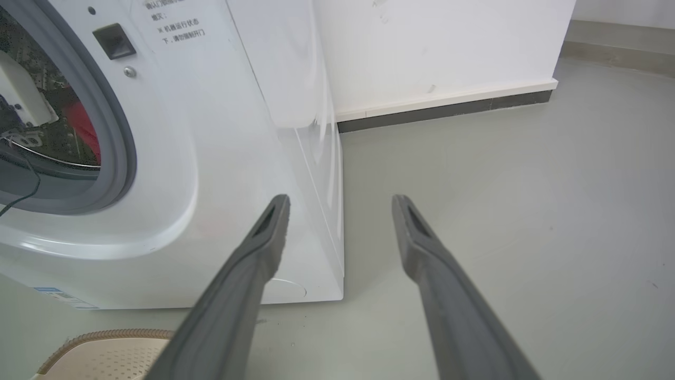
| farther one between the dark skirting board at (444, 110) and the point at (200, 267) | dark skirting board at (444, 110) |
